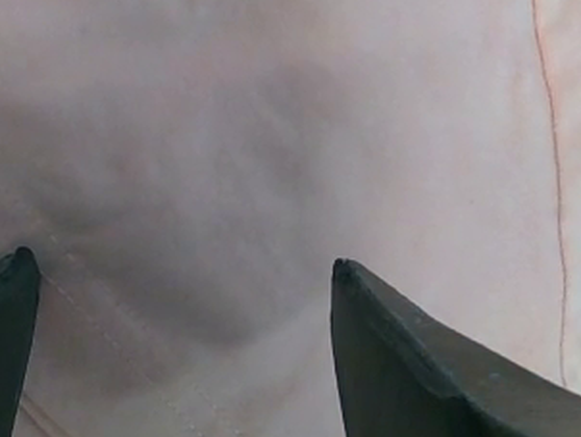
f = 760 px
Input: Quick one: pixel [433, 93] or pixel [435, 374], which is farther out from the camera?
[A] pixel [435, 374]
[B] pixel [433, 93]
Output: B
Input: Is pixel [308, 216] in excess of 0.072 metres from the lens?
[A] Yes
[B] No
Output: A
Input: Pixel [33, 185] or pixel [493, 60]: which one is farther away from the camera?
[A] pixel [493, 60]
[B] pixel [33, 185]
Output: A
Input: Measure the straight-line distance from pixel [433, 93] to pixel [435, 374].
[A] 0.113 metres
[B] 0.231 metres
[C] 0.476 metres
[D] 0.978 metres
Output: A
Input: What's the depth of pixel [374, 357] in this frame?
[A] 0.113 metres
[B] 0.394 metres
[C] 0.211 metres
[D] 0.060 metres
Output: A
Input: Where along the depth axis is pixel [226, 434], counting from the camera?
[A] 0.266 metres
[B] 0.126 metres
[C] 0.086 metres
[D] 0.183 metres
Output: D
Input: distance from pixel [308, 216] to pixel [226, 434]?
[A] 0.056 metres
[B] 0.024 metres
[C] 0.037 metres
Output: A
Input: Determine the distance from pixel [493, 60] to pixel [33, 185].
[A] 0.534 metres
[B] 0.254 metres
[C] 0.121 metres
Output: C
